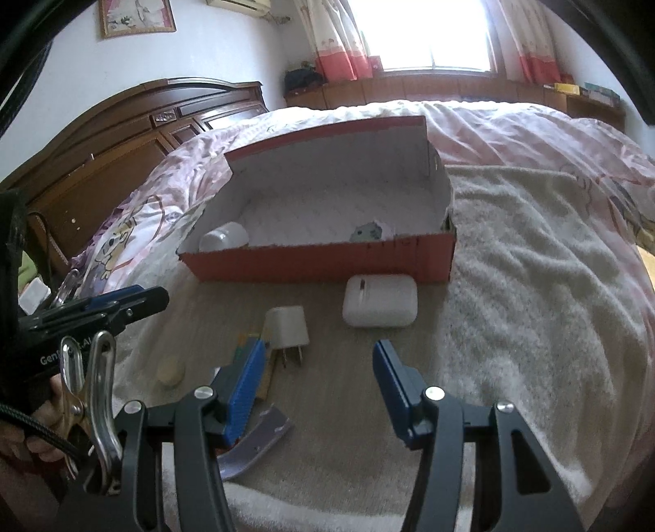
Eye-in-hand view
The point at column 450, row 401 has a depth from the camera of 2.6 inches.
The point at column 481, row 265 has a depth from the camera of 7.5 inches.
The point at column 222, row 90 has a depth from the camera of 51.8 inches.
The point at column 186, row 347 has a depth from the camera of 8.4 inches.
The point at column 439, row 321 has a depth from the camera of 6.7 inches.
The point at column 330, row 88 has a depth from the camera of 77.4 inches.
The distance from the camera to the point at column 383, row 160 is 11.2 inches.
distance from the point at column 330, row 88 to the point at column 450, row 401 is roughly 101.5 inches
